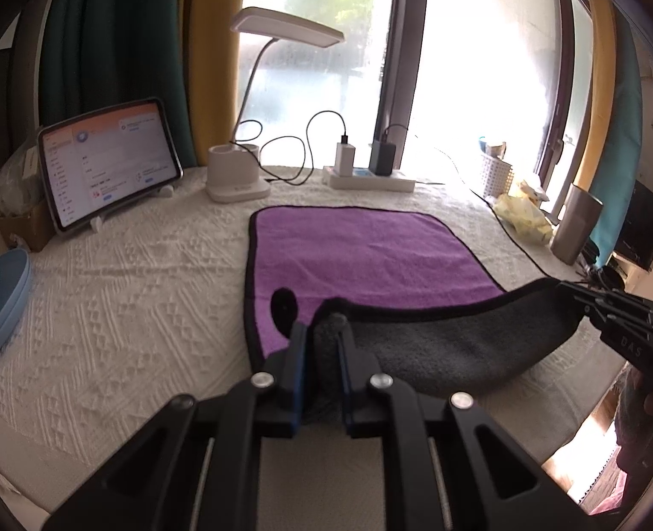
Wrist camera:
Quick sanity check: the spot at pixel x=251, y=328 more than 15 centimetres out from the camera?
(1) Yes
(2) No
(1)
From the camera's point of view, how much farther is the spot at pixel x=167, y=143 than the spot at pixel x=224, y=426?
(1) 14.3 centimetres
(2) 46.1 centimetres
(3) 21.1 centimetres
(4) 31.2 centimetres
(4)
Determine the additional camera distance of the spot at pixel x=157, y=89 over the spot at pixel x=312, y=286.
(1) 16.4 centimetres
(2) 7.7 centimetres
(2)
Which is closer to the camera if you compare the spot at pixel x=382, y=119 and the spot at pixel x=236, y=395?
(1) the spot at pixel x=382, y=119
(2) the spot at pixel x=236, y=395
(2)
Any idea how far the spot at pixel x=312, y=286 is from the spot at pixel x=157, y=89?
(1) 86.5 centimetres
(2) 45.6 centimetres
(3) 24.0 centimetres
(2)
How long would a straight line from the spot at pixel x=236, y=395 to the spot at pixel x=251, y=328 be?
(1) 29.1 centimetres
(2) 13.3 centimetres
(3) 6.0 centimetres
(4) 63.9 centimetres
(2)
